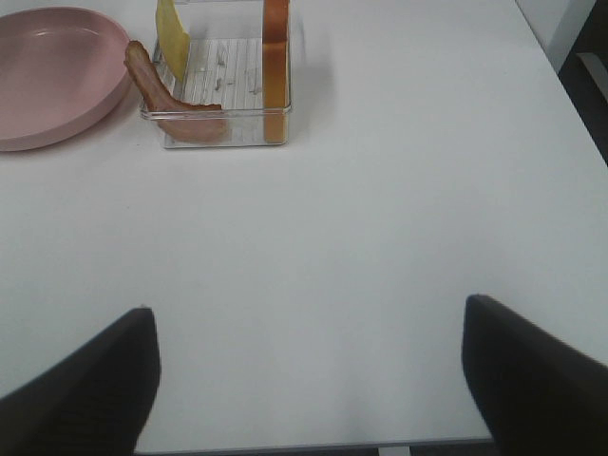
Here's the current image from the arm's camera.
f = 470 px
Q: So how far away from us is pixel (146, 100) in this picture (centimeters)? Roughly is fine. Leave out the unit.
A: 42
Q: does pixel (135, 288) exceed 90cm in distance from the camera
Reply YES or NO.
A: NO
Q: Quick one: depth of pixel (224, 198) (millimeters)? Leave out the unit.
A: 422
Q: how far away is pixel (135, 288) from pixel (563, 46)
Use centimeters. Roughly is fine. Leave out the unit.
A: 53
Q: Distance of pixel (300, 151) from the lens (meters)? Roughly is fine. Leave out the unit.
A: 0.45
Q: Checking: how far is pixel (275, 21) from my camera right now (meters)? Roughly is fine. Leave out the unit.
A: 0.37
